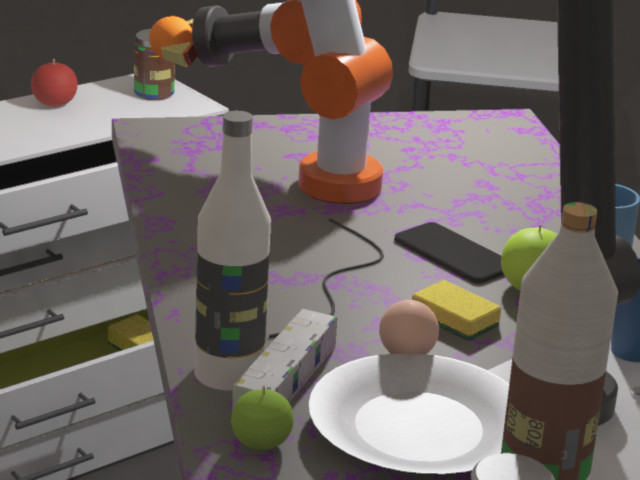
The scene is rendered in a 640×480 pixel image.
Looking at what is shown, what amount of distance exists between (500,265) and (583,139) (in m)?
0.436

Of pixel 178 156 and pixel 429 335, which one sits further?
pixel 178 156

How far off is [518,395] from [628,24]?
4.068 m

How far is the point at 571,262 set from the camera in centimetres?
143.4

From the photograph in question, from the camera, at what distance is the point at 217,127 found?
2389 mm

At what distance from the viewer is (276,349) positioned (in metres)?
1.727

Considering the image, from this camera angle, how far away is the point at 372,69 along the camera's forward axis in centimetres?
211.8

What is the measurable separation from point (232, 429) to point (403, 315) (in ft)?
0.794

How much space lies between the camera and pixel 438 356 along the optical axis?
1763 mm

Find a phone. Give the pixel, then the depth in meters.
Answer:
(452,251), 2.036 meters

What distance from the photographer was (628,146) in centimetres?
440.2

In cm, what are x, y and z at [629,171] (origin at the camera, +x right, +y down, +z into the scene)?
(81.9, -18.1, 424.5)

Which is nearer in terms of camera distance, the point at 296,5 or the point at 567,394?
the point at 567,394

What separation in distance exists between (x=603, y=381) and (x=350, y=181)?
2.387 feet

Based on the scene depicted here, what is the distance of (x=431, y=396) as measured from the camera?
172.4 centimetres

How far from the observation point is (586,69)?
1574mm

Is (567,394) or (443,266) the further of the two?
(443,266)

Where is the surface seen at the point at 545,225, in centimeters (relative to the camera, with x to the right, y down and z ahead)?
(30.1, -1.9, 214.1)
